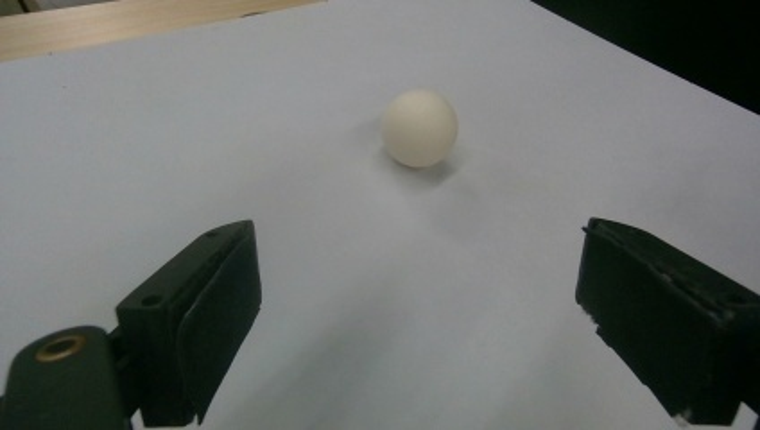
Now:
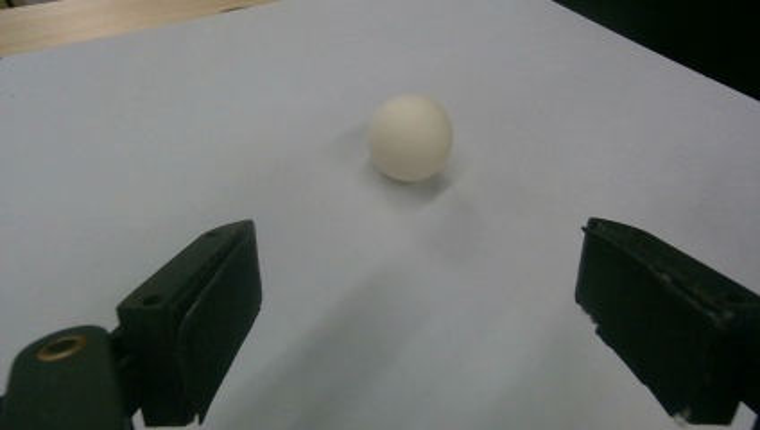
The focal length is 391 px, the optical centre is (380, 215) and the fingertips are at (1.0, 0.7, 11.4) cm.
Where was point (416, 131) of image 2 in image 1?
[426, 123]
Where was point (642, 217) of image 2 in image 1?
[632, 208]
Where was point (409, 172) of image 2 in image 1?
[419, 159]
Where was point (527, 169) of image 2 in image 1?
[526, 161]
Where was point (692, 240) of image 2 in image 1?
[677, 231]
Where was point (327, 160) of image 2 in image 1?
[342, 149]
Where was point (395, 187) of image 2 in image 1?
[405, 173]
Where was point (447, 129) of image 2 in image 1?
[453, 122]
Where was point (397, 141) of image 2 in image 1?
[408, 129]
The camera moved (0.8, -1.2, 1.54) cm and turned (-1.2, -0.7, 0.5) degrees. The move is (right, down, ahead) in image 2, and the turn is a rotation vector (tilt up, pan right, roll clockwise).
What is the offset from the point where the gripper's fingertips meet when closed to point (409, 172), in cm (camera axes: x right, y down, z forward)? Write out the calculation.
In image 1: (419, 159)
Lens distortion: small
Corrected for the turn = (419, 159) rotated by (1.2, 0.7, -0.5) degrees = (423, 150)
Parallax in y = 150 - 172 = -22 px
Pixels from centre = 150 - 215 = -65 px
Depth = (focal length * move down - pixels from centre * move ahead) / parallax = (391 * (-1.2) - (-65) * 1.54) / (-22) = (-469.2 - (-100.1)) / (-22) = -369.1 / (-22) = 16.8 cm
Right of the camera = (x - centre x) * depth / focal length = (409 - 380) * 16.8 / 391 = 1.2 cm
Down from the camera = (y - centre y) * depth / focal length = (172 - 215) * 16.8 / 391 = -1.8 cm
From the fingertips = (right, down, depth) - fingertips = (1.2, -1.8, 16.8) - (1.0, 0.7, 11.4) = (0.2, -2.5, 5.4) cm
If I closed now, would that point be between the fingertips? no
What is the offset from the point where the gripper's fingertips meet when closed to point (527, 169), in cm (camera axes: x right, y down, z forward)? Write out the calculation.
In image 1: (526, 161)
Lens distortion: small
Corrected for the turn = (526, 161) rotated by (1.2, 0.7, -0.5) degrees = (531, 151)
Parallax in y = 151 - 169 = -18 px
Pixels from centre = 151 - 215 = -64 px
Depth = (focal length * move down - pixels from centre * move ahead) / parallax = (391 * (-1.2) - (-64) * 1.54) / (-18) = (-469.2 - (-98.56)) / (-18) = -370.64 / (-18) = 20.6 cm
Right of the camera = (x - centre x) * depth / focal length = (527 - 380) * 20.6 / 391 = 7.7 cm
Down from the camera = (y - centre y) * depth / focal length = (169 - 215) * 20.6 / 391 = -2.4 cm
From the fingertips = (right, down, depth) - fingertips = (7.7, -2.4, 20.6) - (1.0, 0.7, 11.4) = (6.7, -3.1, 9.2) cm
If I closed now, would that point be between the fingertips? no
